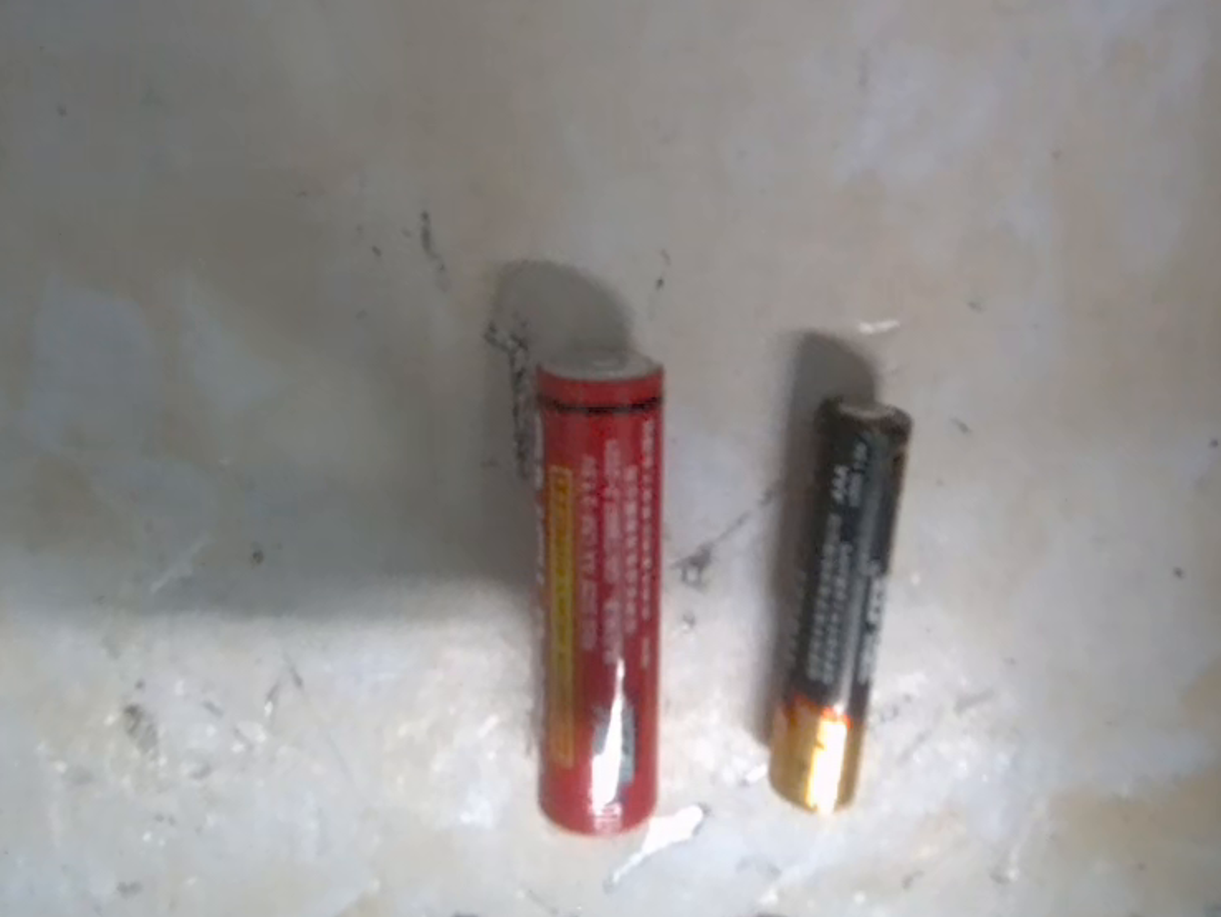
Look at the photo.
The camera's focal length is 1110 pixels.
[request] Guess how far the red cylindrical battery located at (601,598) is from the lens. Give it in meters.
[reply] 0.113 meters
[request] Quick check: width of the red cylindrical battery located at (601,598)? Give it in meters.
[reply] 0.013 meters
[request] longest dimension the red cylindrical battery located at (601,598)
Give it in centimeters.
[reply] 4.7 centimeters
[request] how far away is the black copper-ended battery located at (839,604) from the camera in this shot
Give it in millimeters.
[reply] 119 millimeters
